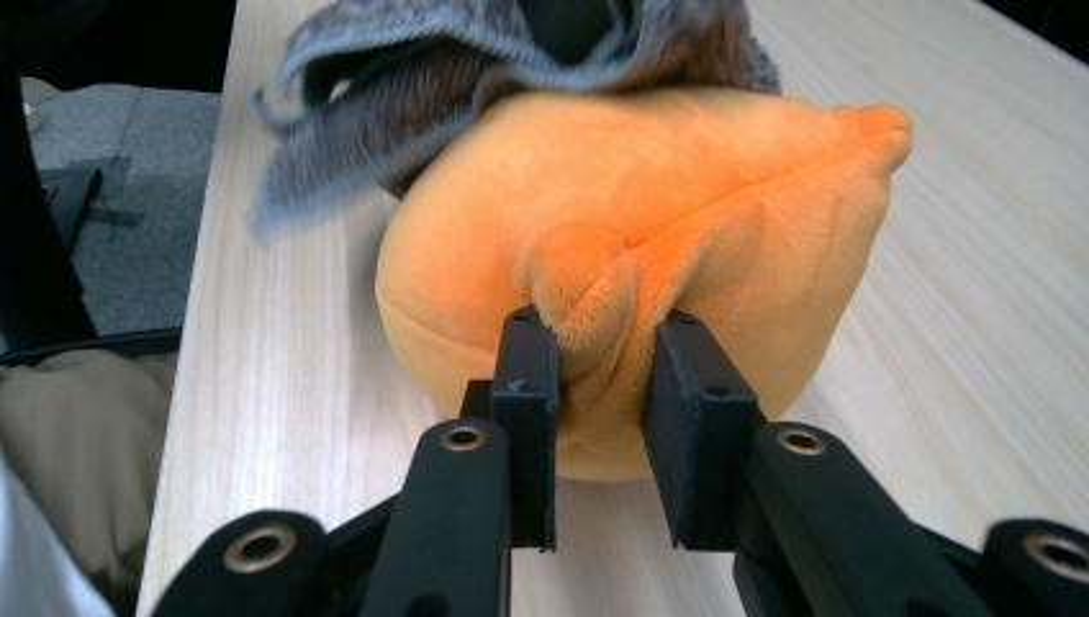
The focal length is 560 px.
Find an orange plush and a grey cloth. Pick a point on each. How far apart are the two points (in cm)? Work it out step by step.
Orange plush: pixel (609, 209), depth ≈ 10.9 cm
Grey cloth: pixel (399, 68), depth ≈ 14.4 cm
Gap across the image ≈ 6.6 cm
Depth gap = 14.4 − 10.9 = 3.5 cm
Straight-line distance = √(gap across the image² + depth gap²) = √(6.6² + 3.5²) = 7.5 cm
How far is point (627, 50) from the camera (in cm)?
10.8
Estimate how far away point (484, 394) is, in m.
0.09
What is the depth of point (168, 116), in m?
1.36
